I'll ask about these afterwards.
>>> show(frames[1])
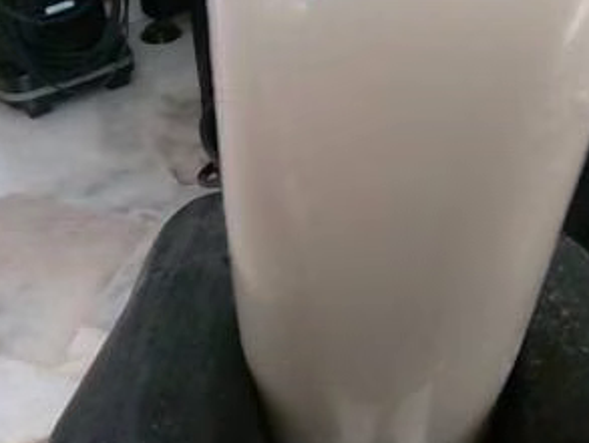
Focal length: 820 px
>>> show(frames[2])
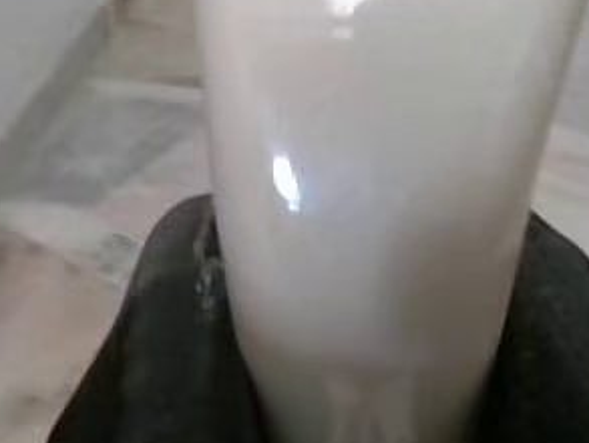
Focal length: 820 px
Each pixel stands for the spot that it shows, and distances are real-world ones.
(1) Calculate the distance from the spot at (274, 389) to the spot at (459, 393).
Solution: 1.5 cm.
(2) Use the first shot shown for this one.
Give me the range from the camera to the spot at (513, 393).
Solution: 6.6 cm.
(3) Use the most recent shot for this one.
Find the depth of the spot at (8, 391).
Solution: 92.9 cm.
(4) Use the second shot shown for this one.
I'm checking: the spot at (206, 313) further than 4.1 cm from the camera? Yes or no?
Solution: Yes.
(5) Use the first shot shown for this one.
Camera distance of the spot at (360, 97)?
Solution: 7.9 cm.
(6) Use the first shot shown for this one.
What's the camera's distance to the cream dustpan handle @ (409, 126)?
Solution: 8.0 cm.
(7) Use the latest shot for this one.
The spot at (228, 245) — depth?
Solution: 6.1 cm.
